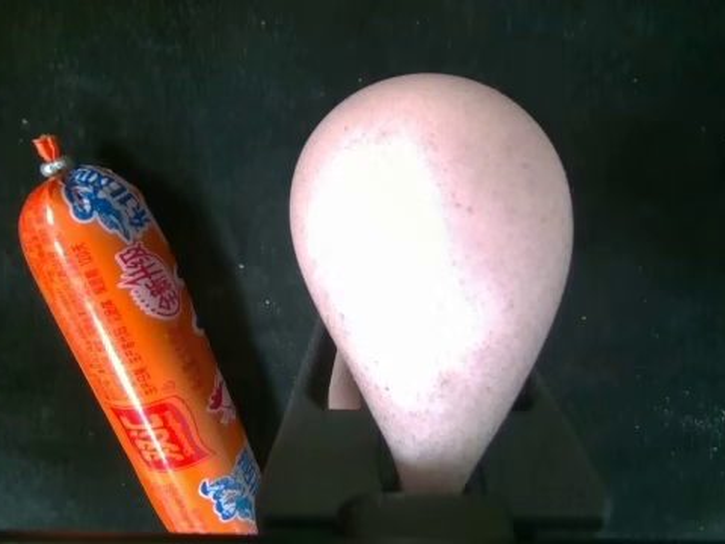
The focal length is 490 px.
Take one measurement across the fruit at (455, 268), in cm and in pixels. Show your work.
Actual size ≈ 4.4 cm
Opposite edges: (328, 328), (571, 214)
Size in pixels = √((571 - 328)² + (328 - 214)²) = 268 px
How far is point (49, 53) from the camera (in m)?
0.098
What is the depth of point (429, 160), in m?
0.073
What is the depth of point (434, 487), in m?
0.075
